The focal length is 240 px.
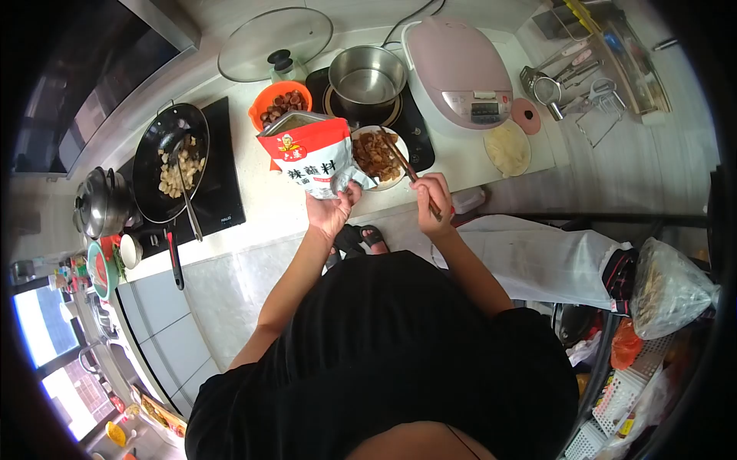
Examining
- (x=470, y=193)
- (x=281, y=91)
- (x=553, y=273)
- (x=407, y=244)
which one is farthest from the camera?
(x=407, y=244)

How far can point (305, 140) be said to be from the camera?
1.071ft

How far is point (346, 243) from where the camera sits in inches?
56.14

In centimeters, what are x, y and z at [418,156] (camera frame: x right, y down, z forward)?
(14.2, -19.3, 62.8)

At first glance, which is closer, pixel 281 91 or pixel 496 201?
pixel 281 91

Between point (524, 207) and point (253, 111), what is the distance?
1187 mm

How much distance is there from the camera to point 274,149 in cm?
34.2

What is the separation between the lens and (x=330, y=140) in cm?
33.2

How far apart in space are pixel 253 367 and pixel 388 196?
54.9 cm

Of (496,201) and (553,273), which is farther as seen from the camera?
(496,201)

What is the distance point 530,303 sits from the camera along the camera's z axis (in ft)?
1.63

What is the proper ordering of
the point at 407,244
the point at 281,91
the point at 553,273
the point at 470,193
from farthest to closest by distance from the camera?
the point at 407,244 → the point at 470,193 → the point at 281,91 → the point at 553,273

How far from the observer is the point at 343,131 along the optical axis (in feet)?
1.09

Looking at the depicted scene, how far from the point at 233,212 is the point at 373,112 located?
52.5cm

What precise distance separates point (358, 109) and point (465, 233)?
524 millimetres

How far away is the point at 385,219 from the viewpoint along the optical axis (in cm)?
144.1

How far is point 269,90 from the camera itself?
1.875ft

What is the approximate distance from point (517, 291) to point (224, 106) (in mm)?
1061

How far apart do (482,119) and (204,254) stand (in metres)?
0.95

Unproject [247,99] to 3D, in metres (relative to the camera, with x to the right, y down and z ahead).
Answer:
(-0.399, -0.423, 0.628)

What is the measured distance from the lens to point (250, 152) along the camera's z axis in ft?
2.10

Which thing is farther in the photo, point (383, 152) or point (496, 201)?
point (496, 201)

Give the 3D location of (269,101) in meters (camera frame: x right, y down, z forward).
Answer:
(-0.290, -0.372, 0.586)
